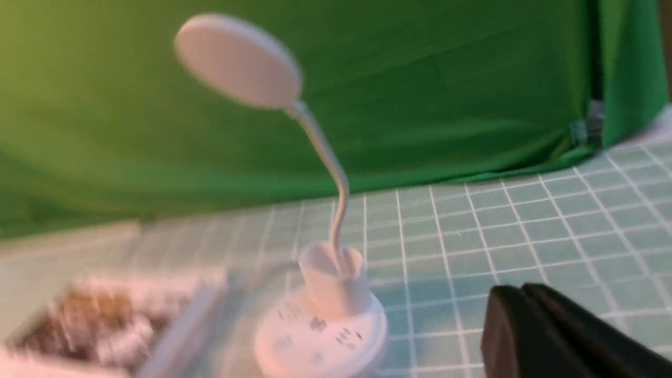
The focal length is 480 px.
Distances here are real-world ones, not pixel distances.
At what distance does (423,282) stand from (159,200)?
1.550ft

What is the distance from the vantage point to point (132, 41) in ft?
2.101

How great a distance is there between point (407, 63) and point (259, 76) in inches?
12.94

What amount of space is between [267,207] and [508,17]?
43.4cm

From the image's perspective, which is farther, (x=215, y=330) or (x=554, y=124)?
(x=554, y=124)

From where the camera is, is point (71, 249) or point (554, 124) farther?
point (71, 249)

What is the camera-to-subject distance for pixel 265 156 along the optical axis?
27.84 inches

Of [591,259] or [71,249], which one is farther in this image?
[71,249]

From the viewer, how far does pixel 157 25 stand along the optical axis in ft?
2.044

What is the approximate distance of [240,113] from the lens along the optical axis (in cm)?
67.5

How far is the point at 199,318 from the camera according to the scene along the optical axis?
526 millimetres

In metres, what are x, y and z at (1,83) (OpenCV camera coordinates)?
(-0.507, -0.169, 0.701)

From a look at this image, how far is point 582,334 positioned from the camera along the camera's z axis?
0.087 m

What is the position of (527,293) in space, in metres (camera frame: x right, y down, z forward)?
(0.039, 0.021, 0.103)

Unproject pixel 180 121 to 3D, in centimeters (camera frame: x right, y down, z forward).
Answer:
(-24.1, -11.1, 69.6)

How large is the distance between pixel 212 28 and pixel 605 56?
1.589ft

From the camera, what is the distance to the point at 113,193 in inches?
31.00

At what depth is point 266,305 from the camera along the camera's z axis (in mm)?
565

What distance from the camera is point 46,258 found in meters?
0.806

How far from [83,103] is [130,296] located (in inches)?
12.36

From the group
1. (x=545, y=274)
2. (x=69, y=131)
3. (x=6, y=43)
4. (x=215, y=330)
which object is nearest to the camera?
(x=545, y=274)

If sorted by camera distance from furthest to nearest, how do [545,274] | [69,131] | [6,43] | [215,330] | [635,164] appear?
1. [69,131]
2. [6,43]
3. [635,164]
4. [215,330]
5. [545,274]

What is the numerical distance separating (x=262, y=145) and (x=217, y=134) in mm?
67
